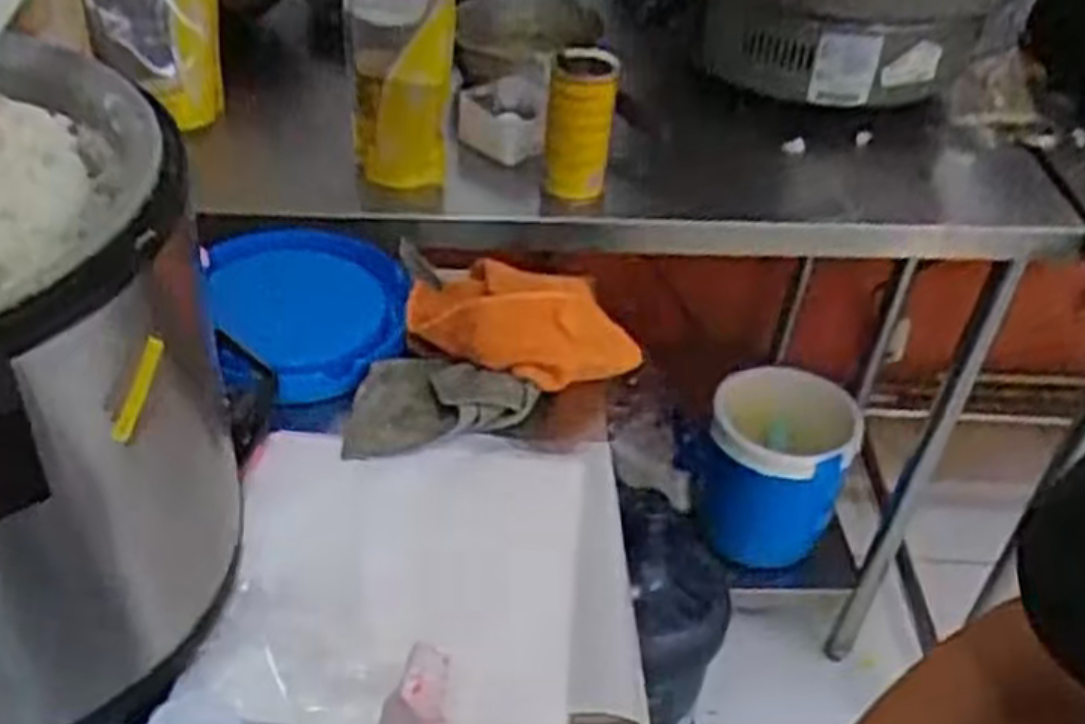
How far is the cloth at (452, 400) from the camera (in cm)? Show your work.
Opposite edges: (343, 420), (540, 395)
True size: about 16.3 cm
Size in the image = sqrt((540 - 343)^2 + (420 - 395)^2) = 199 px
Focal length: about 1110 px
Distance = focal length * true size / size in the image = 1110 * 16.3 / 199 = 90.9 cm
